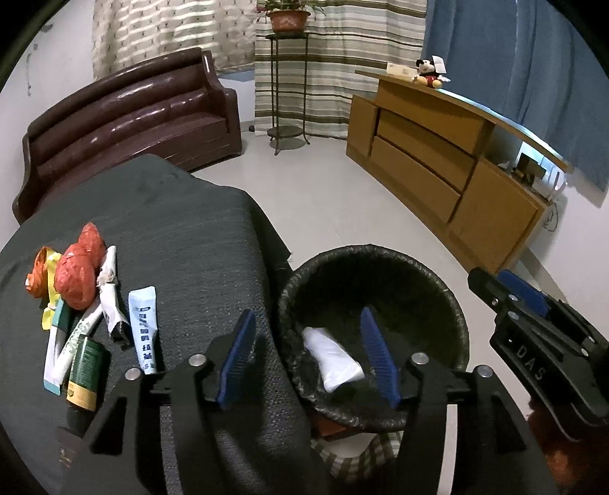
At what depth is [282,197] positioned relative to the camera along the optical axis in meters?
1.253

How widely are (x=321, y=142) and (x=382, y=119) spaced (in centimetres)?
81.0

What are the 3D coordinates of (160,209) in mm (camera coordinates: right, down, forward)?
(-162, -52, 218)

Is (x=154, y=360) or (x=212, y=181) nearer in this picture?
(x=154, y=360)

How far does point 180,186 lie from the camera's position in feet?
0.962

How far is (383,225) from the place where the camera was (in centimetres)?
110.8

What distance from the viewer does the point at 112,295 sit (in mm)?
131

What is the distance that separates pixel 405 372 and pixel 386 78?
4.057ft

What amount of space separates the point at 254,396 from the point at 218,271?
0.310ft

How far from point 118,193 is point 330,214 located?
980 millimetres

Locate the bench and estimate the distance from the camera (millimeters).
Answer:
(183,229), 195 millimeters

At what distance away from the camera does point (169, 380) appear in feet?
0.217

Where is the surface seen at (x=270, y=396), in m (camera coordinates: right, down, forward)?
(-0.020, 0.075, 0.108)

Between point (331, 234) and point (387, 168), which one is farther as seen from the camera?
point (387, 168)

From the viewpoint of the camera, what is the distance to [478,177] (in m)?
0.678

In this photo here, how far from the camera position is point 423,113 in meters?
0.790

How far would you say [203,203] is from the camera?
22.3 cm

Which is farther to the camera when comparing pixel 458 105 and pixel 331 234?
pixel 331 234
